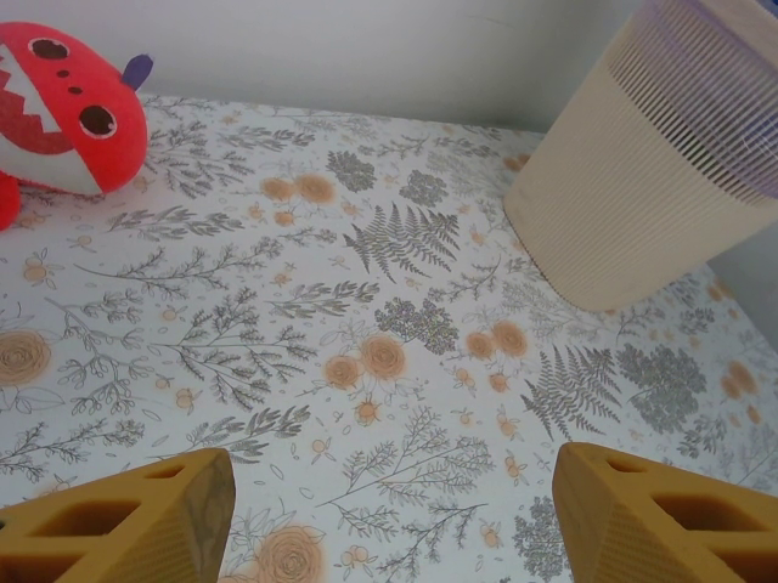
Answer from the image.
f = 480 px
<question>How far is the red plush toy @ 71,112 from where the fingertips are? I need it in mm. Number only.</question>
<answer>355</answer>
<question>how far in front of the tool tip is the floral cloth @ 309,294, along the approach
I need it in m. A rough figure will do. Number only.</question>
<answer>0.31</answer>
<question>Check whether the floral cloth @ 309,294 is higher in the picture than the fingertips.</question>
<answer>yes</answer>
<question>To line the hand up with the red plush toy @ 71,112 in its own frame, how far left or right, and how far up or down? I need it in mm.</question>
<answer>left: 220, up: 44</answer>
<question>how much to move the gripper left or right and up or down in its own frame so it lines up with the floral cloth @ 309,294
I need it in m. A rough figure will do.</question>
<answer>left: 0.07, down: 0.11</answer>
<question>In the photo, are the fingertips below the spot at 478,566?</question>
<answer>no</answer>
